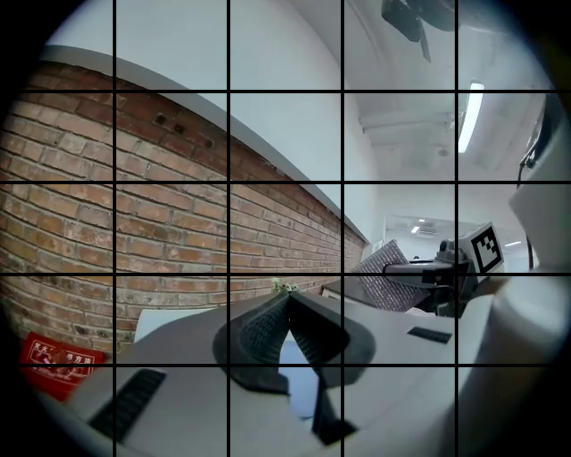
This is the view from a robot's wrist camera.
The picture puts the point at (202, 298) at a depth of 0.44 metres.
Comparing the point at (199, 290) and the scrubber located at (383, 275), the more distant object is the point at (199, 290).
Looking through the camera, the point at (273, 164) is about 0.58 metres away.
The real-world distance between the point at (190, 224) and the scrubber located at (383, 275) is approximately 0.53 metres.
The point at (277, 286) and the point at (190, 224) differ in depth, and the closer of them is the point at (190, 224).
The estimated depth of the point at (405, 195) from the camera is 2.27 metres.
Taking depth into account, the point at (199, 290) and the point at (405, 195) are 3.56 metres apart.
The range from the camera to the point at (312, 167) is 0.65 metres.
